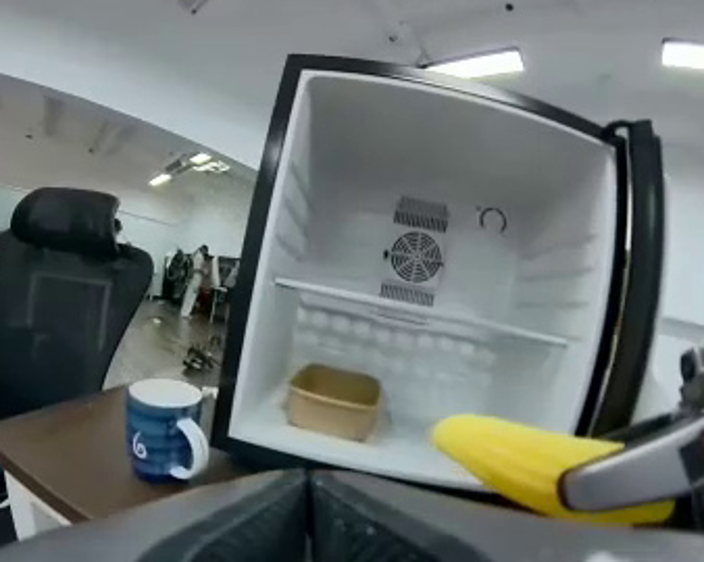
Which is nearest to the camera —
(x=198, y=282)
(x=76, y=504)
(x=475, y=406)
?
(x=76, y=504)

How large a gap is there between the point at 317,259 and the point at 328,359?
16.8 centimetres

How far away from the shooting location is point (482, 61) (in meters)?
2.022

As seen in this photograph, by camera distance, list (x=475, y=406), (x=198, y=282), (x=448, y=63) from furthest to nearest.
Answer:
(x=198, y=282) → (x=448, y=63) → (x=475, y=406)

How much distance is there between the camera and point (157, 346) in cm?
291.0

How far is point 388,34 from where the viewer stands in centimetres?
248.4

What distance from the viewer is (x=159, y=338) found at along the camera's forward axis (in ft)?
10.600

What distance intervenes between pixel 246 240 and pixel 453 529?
12.05 inches

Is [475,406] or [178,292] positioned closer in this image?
[475,406]

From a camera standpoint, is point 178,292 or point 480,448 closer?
point 480,448

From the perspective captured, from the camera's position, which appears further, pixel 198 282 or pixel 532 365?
pixel 198 282

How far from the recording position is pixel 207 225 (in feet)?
14.461

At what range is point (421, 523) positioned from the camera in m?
0.065

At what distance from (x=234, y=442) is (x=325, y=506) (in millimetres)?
266

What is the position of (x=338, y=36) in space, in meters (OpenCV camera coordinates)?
(-0.048, -2.280, 2.586)

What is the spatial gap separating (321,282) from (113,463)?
0.392m

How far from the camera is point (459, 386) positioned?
50.8 cm

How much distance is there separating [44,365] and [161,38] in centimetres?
307.5

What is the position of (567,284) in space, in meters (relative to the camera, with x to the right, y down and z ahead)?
(0.279, -0.001, 0.379)

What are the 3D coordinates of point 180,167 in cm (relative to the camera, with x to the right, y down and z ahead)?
(-251.5, -178.2, 419.2)

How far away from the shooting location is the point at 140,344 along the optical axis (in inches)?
111.41

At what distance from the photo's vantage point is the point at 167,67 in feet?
7.530

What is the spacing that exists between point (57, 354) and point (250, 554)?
2.833 feet
